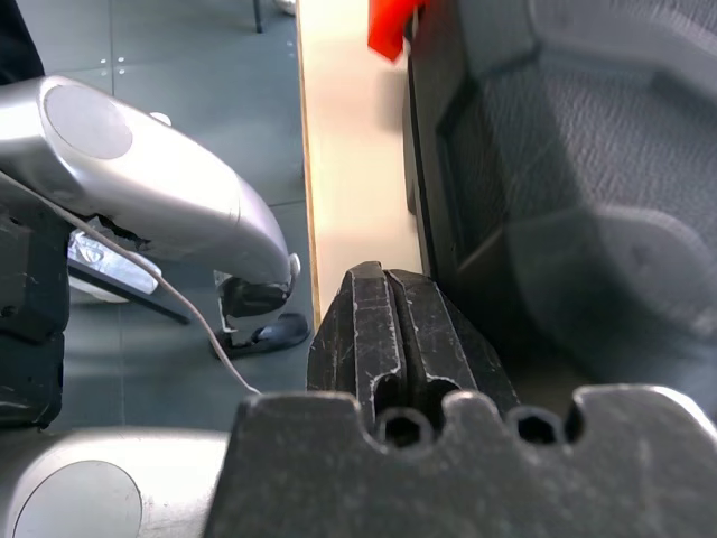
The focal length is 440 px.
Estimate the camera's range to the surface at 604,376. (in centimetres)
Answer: roughly 7.8 centimetres
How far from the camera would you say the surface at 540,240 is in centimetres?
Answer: roughly 7.8 centimetres
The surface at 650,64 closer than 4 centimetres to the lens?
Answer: no
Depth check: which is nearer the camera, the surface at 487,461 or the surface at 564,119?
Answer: the surface at 487,461
